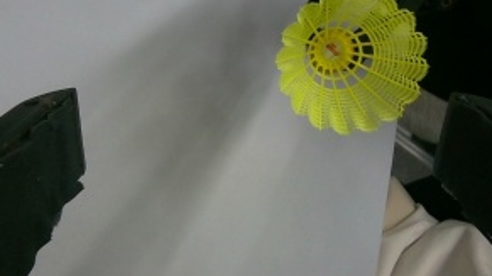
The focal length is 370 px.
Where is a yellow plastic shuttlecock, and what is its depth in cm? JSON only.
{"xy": [352, 66], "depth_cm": 18.0}
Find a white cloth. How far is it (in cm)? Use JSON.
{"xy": [440, 258], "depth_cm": 31.3}
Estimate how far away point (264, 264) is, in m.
0.226
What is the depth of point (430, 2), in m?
0.208
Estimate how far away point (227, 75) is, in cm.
31.0
